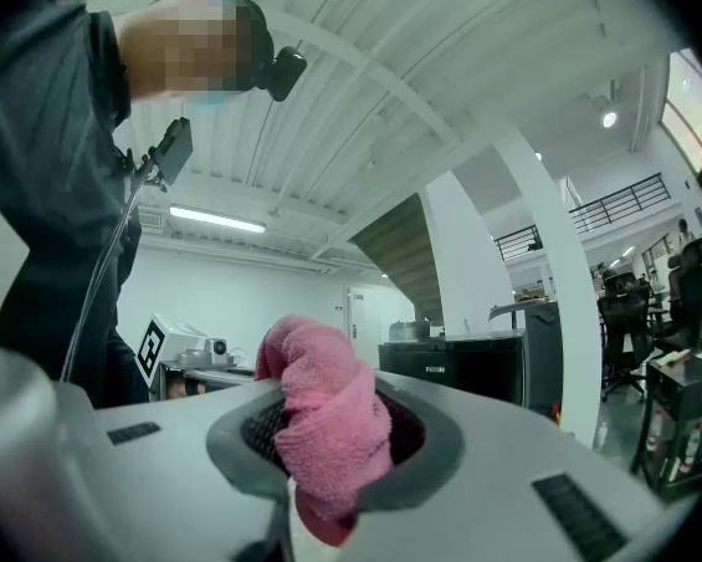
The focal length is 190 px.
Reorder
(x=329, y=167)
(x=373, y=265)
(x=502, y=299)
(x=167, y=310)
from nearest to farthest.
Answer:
(x=329, y=167), (x=167, y=310), (x=502, y=299), (x=373, y=265)

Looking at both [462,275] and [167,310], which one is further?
[167,310]

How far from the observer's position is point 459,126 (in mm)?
1289

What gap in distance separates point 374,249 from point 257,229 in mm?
1866

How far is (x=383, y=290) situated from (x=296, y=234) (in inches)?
117.07

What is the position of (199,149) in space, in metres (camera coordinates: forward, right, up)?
(1.294, -1.477, 1.321)

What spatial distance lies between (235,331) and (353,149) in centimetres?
317.6

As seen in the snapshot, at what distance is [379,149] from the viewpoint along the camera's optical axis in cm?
166.3

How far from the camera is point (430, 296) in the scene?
11.265 ft

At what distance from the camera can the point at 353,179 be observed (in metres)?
2.05

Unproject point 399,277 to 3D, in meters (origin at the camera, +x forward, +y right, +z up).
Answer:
(3.413, 0.889, 0.056)

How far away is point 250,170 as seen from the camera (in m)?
1.72

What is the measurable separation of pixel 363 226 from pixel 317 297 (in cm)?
197.5

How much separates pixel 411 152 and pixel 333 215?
1.32 m

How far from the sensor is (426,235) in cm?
254.8

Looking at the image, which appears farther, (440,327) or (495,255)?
(495,255)

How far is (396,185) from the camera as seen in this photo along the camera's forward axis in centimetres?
185.3

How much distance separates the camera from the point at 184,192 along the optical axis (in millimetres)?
1708

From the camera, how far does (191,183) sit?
1.52 m

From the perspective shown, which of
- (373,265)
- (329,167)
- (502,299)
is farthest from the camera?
(373,265)

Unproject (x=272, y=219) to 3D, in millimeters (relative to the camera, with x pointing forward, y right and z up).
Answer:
(2632, -1180, 943)

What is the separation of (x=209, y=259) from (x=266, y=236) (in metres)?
1.12
